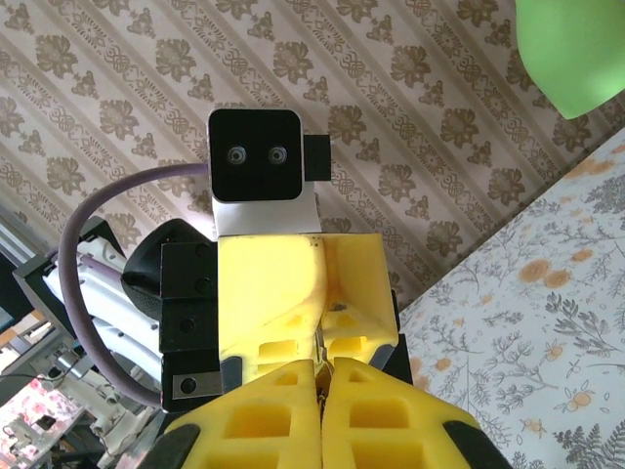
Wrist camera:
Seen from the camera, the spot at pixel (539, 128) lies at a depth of 26 in.
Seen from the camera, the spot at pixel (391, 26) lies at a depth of 24 in.
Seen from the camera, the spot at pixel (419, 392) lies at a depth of 3 in.
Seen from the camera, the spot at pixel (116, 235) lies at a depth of 28 in.
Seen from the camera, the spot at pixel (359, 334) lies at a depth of 4 in.
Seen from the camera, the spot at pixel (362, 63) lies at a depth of 25 in.
